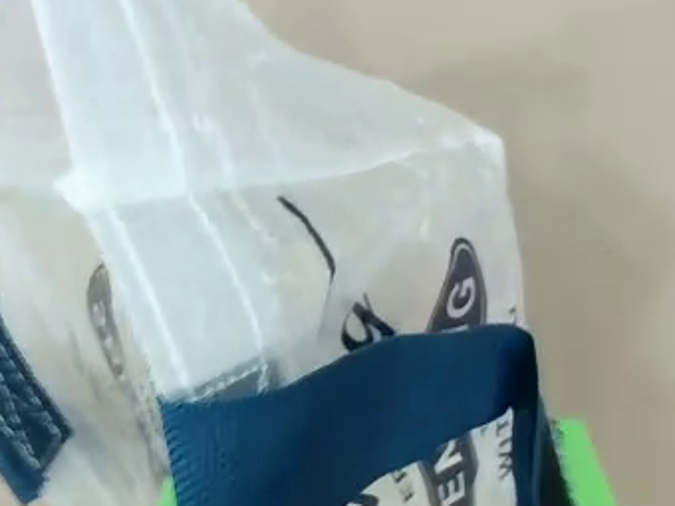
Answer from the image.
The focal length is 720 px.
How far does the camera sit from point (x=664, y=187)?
14.0 in.

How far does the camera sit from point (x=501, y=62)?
15.3 in.

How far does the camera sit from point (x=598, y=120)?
14.5 in.

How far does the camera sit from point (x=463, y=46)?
15.6 in.

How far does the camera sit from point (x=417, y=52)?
16.1 in.

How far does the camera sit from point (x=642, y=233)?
14.2 in.

